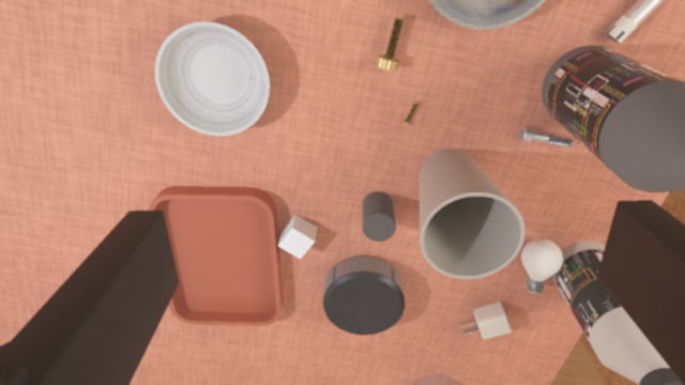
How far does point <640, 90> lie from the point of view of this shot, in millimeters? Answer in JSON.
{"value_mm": 291}
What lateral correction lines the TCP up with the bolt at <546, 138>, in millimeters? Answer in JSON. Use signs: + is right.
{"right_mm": 169}
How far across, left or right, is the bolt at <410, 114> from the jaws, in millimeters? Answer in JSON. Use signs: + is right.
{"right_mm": 49}
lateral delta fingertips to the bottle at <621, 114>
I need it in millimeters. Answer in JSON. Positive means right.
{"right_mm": 160}
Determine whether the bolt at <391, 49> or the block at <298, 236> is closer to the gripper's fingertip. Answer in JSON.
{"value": "bolt"}
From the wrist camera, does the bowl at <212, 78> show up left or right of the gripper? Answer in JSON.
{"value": "left"}
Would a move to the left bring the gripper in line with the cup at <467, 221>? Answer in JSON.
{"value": false}
